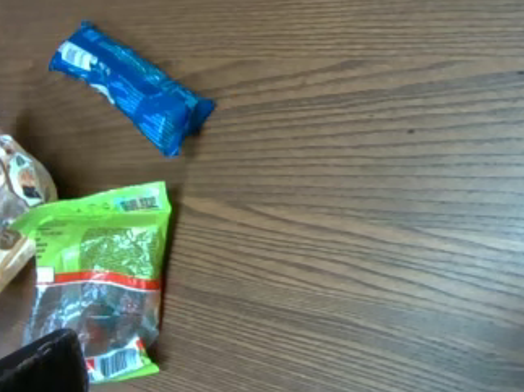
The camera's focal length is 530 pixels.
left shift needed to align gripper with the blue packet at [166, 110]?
yes
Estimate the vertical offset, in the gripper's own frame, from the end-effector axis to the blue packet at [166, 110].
6.6 cm down
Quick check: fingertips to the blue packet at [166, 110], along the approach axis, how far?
33.6 cm
